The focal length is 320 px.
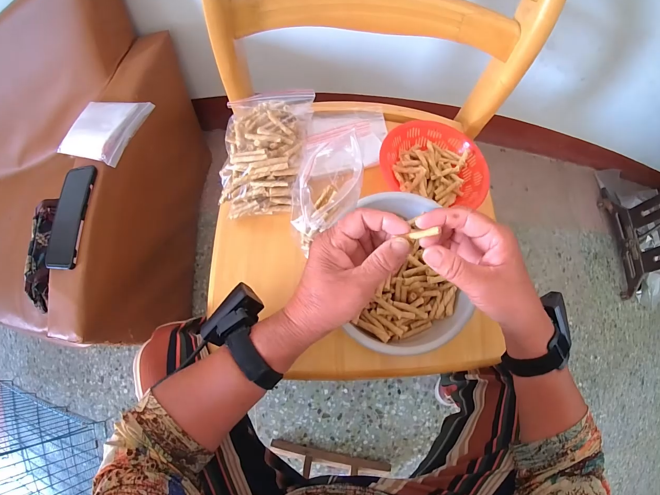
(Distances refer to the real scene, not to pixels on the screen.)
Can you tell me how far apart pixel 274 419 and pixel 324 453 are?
0.514 feet

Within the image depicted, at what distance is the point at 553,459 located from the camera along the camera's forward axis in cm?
22.4

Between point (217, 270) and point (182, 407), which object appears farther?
point (217, 270)

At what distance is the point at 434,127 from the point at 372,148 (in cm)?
10.4

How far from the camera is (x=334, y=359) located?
15.23 inches

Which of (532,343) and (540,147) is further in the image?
(540,147)

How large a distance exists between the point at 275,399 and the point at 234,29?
0.791 m

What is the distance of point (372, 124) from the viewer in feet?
1.619

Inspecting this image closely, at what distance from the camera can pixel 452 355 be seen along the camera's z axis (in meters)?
0.391

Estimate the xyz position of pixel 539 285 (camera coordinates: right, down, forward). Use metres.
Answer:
(0.651, 0.113, 0.850)

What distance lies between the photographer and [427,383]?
2.538 feet

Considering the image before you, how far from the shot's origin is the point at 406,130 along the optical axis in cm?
45.7

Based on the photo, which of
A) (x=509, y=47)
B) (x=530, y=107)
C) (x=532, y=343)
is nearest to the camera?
(x=532, y=343)

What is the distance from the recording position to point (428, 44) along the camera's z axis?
0.605 meters

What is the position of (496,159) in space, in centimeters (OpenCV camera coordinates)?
(55.3, -30.8, 95.7)

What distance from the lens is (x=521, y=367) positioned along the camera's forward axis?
26.2 cm

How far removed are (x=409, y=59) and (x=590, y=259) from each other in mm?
923

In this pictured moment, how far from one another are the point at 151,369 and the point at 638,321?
150.2cm

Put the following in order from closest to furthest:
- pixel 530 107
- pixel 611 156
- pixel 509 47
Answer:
pixel 509 47
pixel 530 107
pixel 611 156

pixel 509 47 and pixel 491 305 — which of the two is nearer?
pixel 491 305

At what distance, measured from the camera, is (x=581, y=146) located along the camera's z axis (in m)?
0.898

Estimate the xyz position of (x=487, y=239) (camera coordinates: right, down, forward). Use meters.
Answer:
(0.135, -0.009, 0.255)

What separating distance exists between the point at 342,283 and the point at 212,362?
0.142 metres
